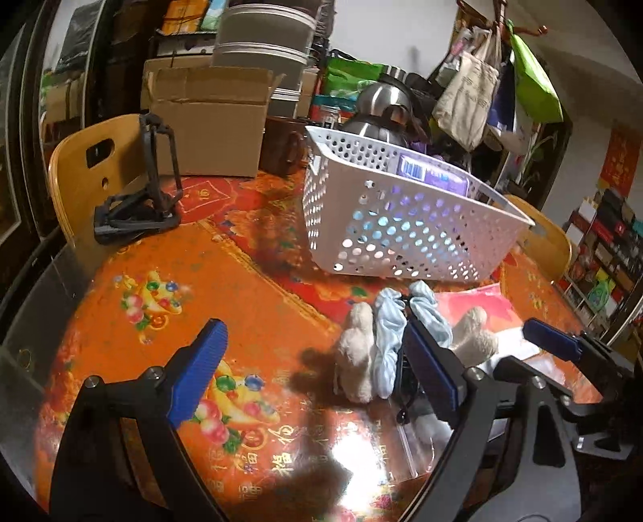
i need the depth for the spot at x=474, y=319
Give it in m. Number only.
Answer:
0.128
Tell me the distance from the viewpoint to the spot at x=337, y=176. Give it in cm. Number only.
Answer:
18.3
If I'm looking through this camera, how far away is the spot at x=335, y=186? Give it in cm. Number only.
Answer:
19.0
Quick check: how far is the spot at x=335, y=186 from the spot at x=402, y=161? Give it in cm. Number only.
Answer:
17.8
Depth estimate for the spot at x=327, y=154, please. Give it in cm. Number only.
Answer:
18.1
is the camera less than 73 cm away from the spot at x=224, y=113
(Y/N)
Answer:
Y
